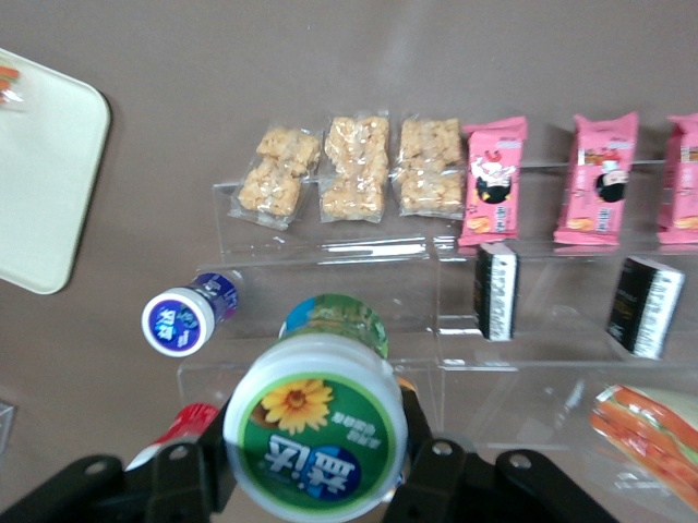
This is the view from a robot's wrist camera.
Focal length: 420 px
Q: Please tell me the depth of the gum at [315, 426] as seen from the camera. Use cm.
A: I'd estimate 11.9 centimeters.
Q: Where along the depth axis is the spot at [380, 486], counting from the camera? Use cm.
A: That's 12.2 centimeters.
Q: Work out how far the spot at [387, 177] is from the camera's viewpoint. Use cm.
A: About 44.0 centimeters.
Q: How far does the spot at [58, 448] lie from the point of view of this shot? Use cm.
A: That's 57.6 centimeters.
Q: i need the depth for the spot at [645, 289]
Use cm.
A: It's 33.6 centimeters away.
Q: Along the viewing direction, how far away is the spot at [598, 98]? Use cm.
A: The spot at [598, 98] sits about 43.5 centimeters away.
